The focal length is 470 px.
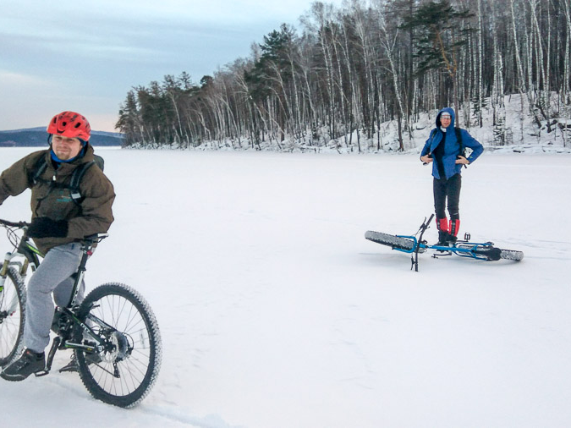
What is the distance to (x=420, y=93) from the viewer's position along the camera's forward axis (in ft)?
138

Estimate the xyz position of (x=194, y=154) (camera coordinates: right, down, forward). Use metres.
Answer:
(-8.93, -5.85, 45.80)

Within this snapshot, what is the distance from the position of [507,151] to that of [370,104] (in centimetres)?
1285

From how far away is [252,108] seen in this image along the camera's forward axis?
5498cm

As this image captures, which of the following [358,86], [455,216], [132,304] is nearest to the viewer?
[132,304]

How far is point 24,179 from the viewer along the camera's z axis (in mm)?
2829

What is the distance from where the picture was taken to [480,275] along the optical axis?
5612 millimetres

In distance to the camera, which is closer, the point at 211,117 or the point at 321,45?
the point at 321,45

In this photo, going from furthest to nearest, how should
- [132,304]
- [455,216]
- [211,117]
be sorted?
1. [211,117]
2. [455,216]
3. [132,304]

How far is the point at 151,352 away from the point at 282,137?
45.1 m

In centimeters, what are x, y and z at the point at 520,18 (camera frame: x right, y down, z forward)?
(2010, -1675, 4015)

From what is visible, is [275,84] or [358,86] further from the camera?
[275,84]

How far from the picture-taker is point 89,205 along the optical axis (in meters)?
2.71

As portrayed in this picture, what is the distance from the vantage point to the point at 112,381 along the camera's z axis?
9.42 feet

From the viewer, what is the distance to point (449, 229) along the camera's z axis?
663 centimetres

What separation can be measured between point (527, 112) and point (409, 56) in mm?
9893

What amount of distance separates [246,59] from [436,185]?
188ft

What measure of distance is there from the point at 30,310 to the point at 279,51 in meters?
42.2

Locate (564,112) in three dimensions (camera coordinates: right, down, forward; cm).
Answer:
(1704, -623, 2868)

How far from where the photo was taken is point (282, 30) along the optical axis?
150 ft

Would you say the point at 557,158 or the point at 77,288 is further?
the point at 557,158

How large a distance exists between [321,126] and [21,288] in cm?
4545

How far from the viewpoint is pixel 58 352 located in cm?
352
